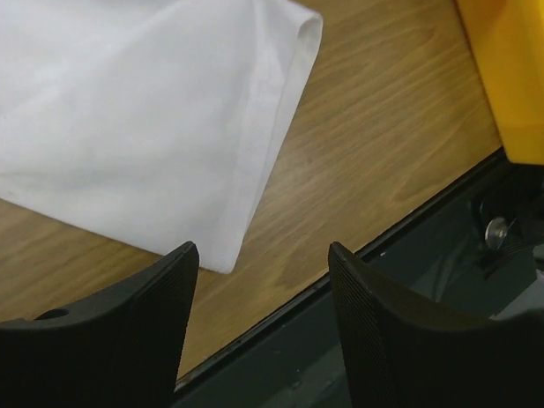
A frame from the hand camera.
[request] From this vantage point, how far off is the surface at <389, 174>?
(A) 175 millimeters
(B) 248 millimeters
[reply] B
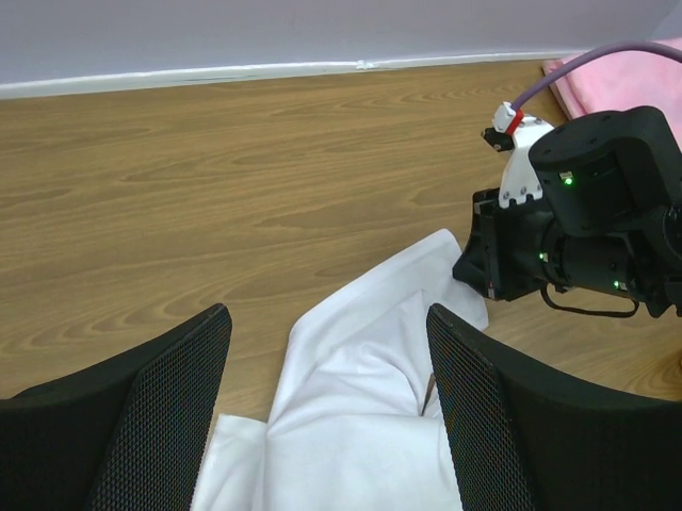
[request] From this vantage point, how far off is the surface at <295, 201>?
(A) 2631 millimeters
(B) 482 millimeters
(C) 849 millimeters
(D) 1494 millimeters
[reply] B
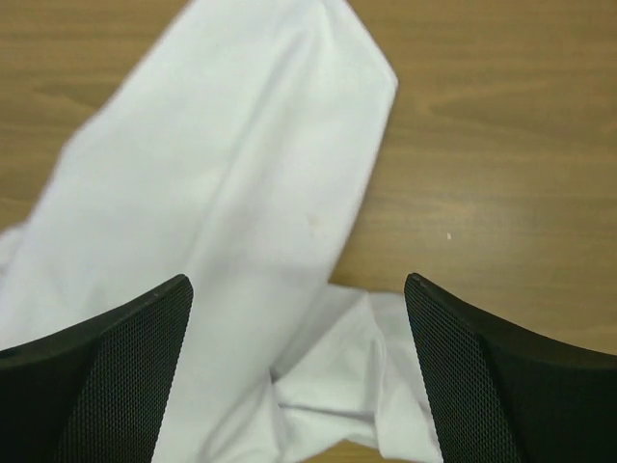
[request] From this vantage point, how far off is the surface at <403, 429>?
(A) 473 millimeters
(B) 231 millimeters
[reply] B
